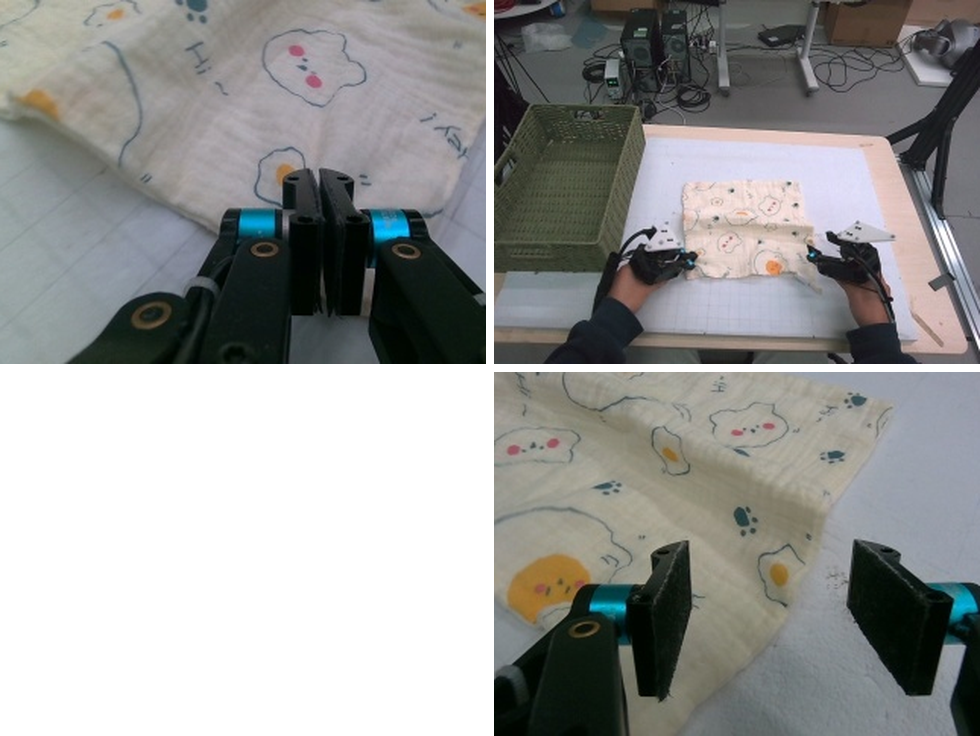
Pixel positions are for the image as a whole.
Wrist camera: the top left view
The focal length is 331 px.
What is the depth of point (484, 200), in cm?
12.9
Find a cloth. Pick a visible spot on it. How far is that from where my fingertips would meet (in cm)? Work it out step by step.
Where the fingertips would meet: pixel (311, 203), depth ≈ 11.4 cm
Cloth: pixel (226, 99), depth ≈ 15.1 cm
Ahead = object depth - fingertip depth = 15.1 - 11.4 = 3.7 cm
Right of the fingertips ≈ -3.5 cm
Down from the fingertips ≈ -4.5 cm
Straight-line distance = √(ahead² + right² + down²) = √(3.7² + (-3.5)² + (-4.5)²) = 6.8 cm
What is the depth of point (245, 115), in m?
0.146
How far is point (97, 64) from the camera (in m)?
0.135
